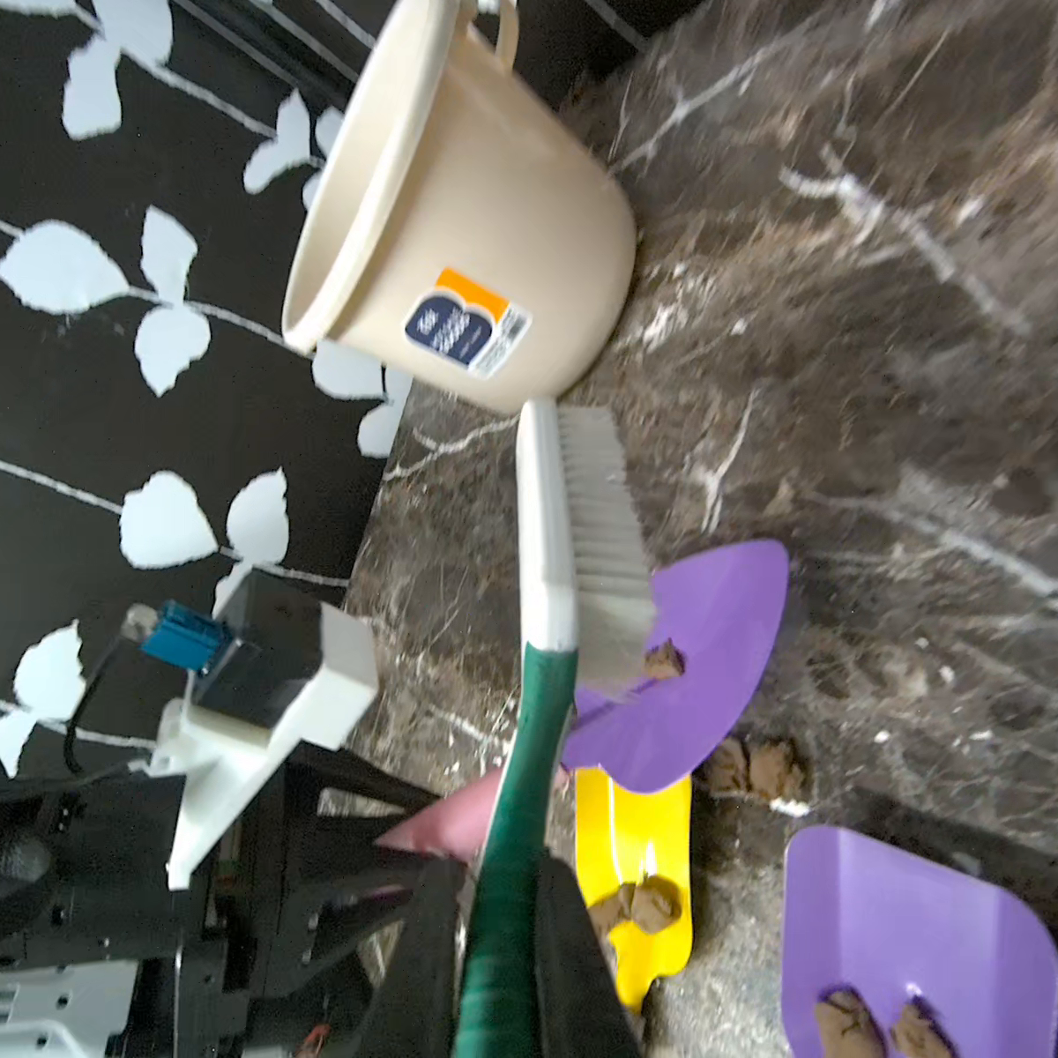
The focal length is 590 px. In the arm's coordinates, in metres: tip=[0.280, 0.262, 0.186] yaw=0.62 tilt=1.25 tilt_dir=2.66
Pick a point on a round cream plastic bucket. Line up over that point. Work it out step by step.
Round cream plastic bucket: pixel (480, 212)
Spot straight below the gripper: (927, 909)
Gap right in the image ≈ -0.069 m
Gap up in the image ≈ 0.300 m
Image right, in the arm's axes = (cos(yaw), sin(yaw)) = (cos(0.62), sin(0.62)) = (0.814, 0.581)
Image up, in the arm's axes = (-sin(yaw), cos(yaw)) = (-0.581, 0.814)
Move = gap right * image right + gap up * image up = -0.069 * (0.814, 0.581) + 0.300 * (-0.581, 0.814) = (-0.230, 0.204) m
Goal = tip + move = (0.280, 0.262) + (-0.230, 0.204) = (0.050, 0.466) m
Distance to move = sqrt((-0.230)^2 + 0.204^2) = 0.307 m
Lined up already (within 0.02 m)? 0.307 >= 0.02, so no
